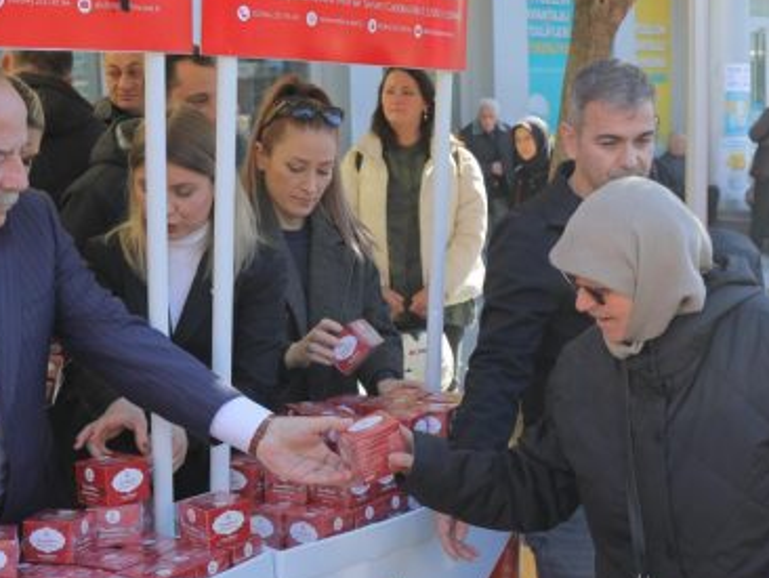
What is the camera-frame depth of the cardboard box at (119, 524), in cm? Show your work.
Opposite edges: (90, 527), (150, 521)
True span across the view ≈ 11.5 cm
Span in pixels = √((150 − 90)² + (527 − 521)²) = 60 px
Focal length ≈ 1500 px
Depth = focal length × true span / span in pixels = 1500 × 11.5 / 60 = 287.5 cm
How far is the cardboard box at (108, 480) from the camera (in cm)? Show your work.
Opposite edges: (75, 480), (151, 480)
True span across the view ≈ 14.5 cm
Span in pixels = 151 − 75 = 76 px
Depth = focal length × true span / span in pixels = 1500 × 14.5 / 76 = 286.2 cm
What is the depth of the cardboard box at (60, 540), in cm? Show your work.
Opposite edges: (20, 537), (92, 537)
True span across the view ≈ 13.2 cm
Span in pixels = 92 − 20 = 72 px
Depth = focal length × true span / span in pixels = 1500 × 13.2 / 72 = 275.0 cm
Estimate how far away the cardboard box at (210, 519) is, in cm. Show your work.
Opposite edges: (177, 518), (252, 518)
True span across the view ≈ 14.4 cm
Span in pixels = 252 − 177 = 75 px
Depth = focal length × true span / span in pixels = 1500 × 14.4 / 75 = 288.0 cm
